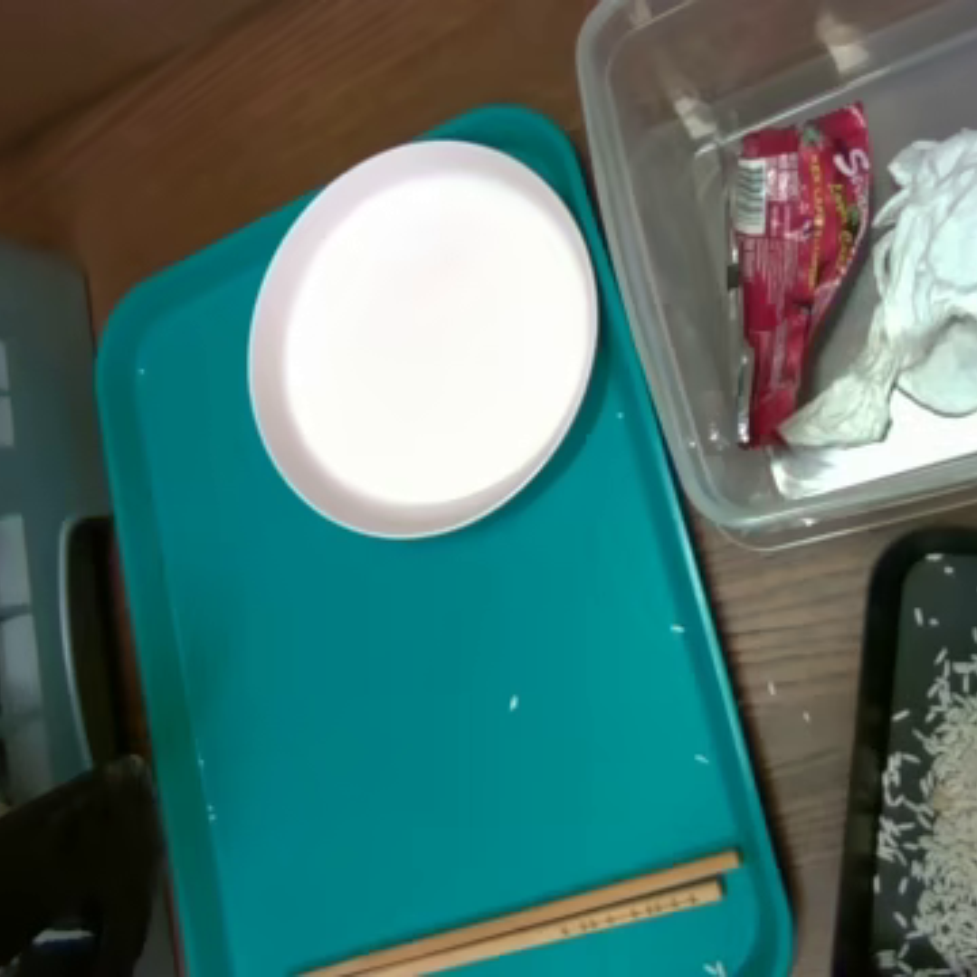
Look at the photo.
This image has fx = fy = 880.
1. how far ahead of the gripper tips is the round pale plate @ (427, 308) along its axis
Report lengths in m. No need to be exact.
0.35 m
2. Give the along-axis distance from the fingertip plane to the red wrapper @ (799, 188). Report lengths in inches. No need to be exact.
12 in
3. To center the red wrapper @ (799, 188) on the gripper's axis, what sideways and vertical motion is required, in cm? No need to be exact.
9 cm right, then 3 cm up
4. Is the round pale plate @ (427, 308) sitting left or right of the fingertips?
Left
